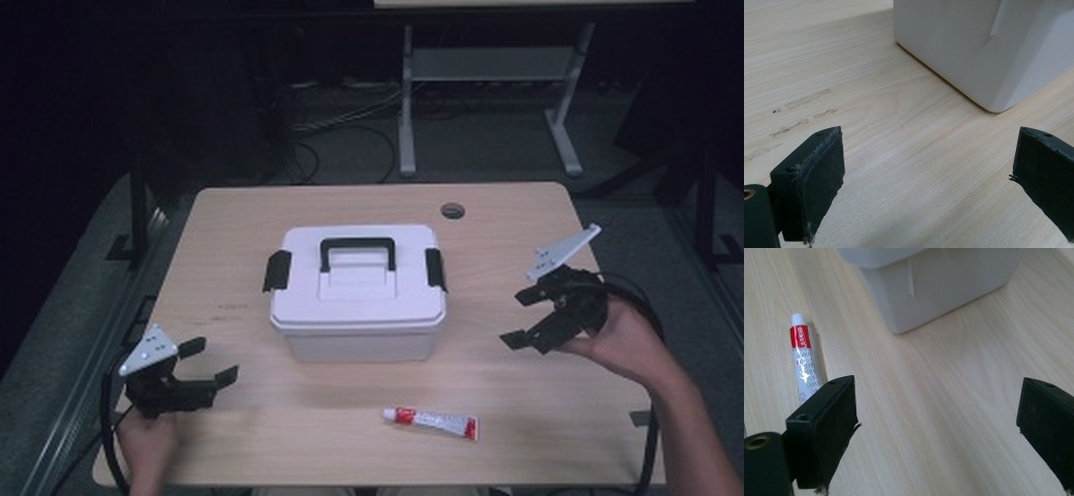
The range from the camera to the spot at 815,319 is 27cm.
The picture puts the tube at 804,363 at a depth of 23cm.
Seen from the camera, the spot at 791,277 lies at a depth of 30cm.
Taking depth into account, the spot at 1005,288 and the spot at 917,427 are 19cm apart.
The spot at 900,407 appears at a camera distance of 23cm.
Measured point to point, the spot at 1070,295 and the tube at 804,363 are 31cm apart.
